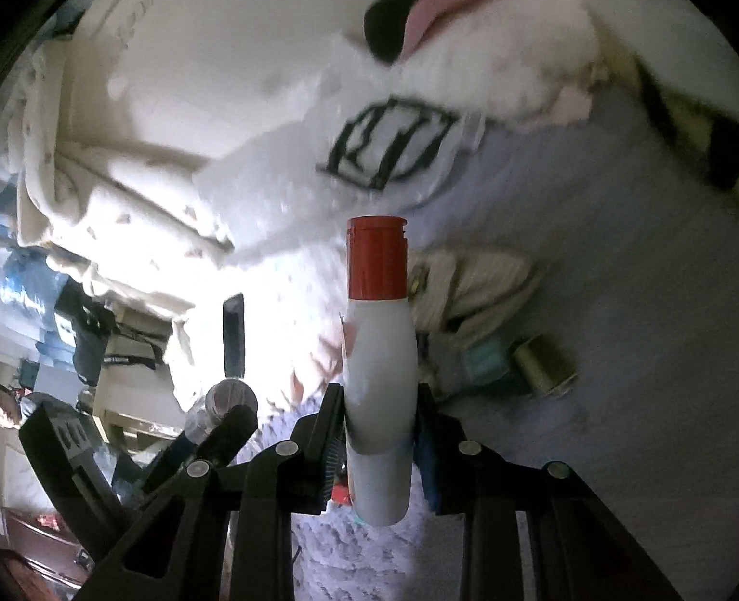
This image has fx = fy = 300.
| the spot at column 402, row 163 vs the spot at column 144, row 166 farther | The spot at column 144, row 166. |
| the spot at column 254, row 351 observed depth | 46.7 centimeters. |
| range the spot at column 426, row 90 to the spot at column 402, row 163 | 10.9 centimeters. |
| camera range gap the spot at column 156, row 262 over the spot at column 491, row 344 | 38.8 centimeters. |
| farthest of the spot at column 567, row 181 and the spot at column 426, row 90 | The spot at column 426, row 90. |
